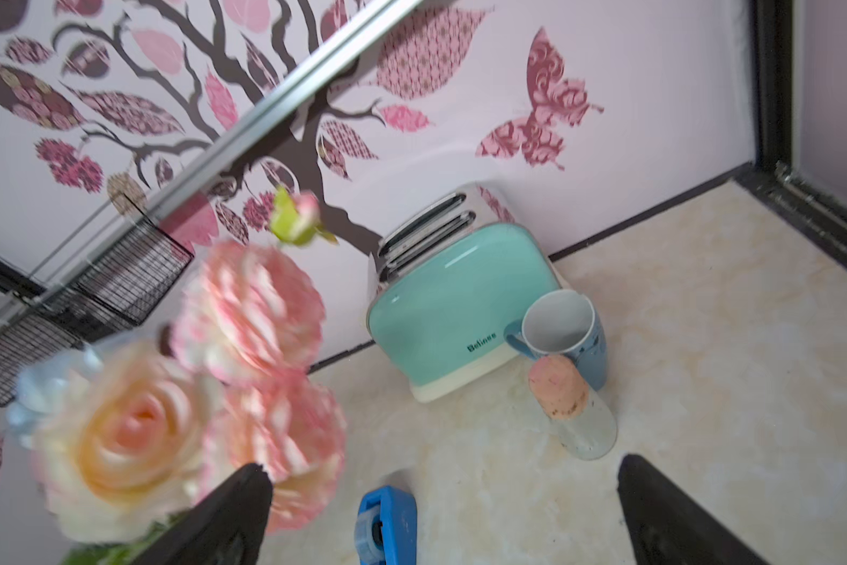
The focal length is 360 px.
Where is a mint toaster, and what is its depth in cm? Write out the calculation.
Position in the image: (461, 265)
Opposite edges: (378, 344), (534, 239)
Size in the image = √((534 - 378)² + (344 - 239)²) = 188 px
Physical size ≈ 24.0 cm
Distance from the camera = focal length · physical size / size in the image = 360 · 24.0 / 188 = 46.0 cm
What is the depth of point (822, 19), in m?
0.387
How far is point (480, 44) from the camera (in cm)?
47.7
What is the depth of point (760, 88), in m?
0.471
